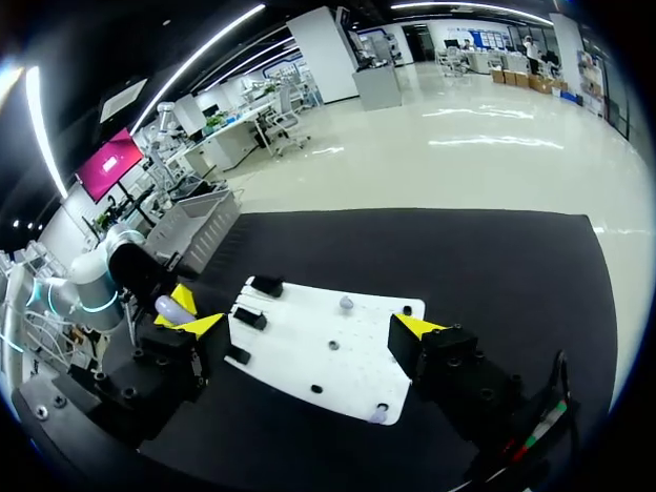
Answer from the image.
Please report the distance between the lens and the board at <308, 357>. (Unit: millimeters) 259 mm
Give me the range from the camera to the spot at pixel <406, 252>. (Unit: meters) 0.325 m
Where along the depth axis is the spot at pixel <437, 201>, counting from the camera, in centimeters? 144.6 cm
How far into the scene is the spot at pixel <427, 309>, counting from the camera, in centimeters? 25.6 cm
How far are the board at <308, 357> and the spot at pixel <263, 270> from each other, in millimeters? 199 mm
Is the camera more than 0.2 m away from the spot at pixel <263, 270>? Yep
